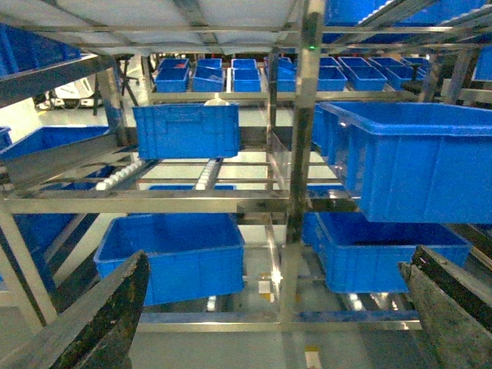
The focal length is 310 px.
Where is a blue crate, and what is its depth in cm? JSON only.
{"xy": [173, 131], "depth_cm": 95.1}
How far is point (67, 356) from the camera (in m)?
0.061
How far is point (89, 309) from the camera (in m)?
0.071
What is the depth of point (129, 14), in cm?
62.3
